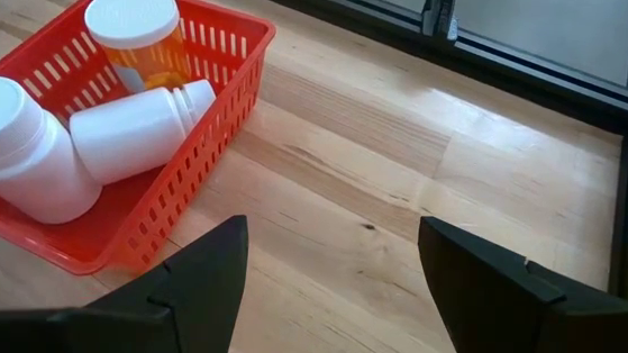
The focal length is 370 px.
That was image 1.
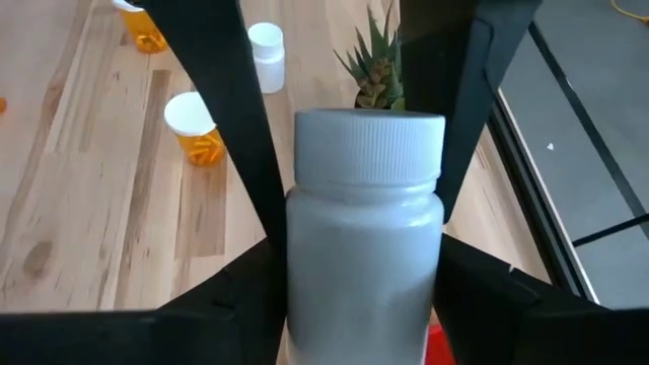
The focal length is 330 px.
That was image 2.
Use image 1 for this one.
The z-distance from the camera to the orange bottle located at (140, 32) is 6.8 inches.
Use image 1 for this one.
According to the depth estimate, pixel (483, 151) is 9.1 inches from the camera.
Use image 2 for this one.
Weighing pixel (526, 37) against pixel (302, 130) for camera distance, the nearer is pixel (302, 130).
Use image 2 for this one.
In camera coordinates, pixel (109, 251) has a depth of 11.2 inches.
